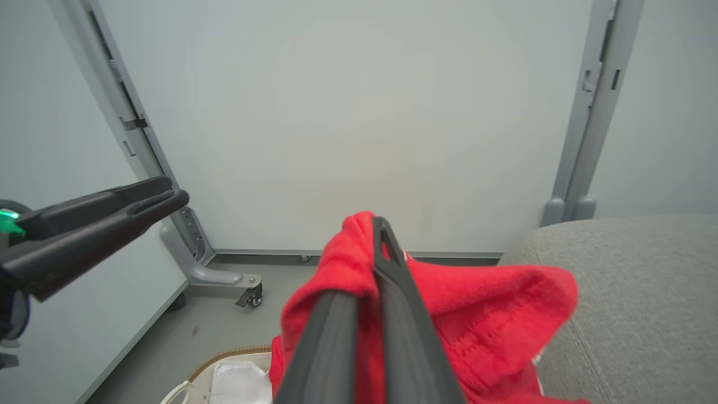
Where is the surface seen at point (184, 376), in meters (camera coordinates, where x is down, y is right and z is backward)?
(0.392, -0.389, -0.595)

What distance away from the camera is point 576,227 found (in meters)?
0.359

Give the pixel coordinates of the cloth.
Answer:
(493, 314)

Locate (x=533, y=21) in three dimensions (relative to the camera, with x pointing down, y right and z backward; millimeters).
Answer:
(-312, 303, -462)

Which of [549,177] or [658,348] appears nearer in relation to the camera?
[658,348]

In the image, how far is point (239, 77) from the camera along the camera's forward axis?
22.94 inches

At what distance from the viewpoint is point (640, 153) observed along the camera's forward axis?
53.4 centimetres

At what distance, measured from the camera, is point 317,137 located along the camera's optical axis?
628mm

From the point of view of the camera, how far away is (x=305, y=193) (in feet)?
2.326

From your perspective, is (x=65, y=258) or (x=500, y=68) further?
(x=500, y=68)

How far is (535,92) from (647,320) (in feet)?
1.425

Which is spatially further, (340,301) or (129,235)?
(129,235)

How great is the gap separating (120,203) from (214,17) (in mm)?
514

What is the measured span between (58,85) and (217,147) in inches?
11.74

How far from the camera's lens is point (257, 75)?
1.886ft

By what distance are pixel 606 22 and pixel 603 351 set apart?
1.756 ft

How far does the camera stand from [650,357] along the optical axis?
20.3 centimetres

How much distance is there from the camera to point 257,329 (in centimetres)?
67.9
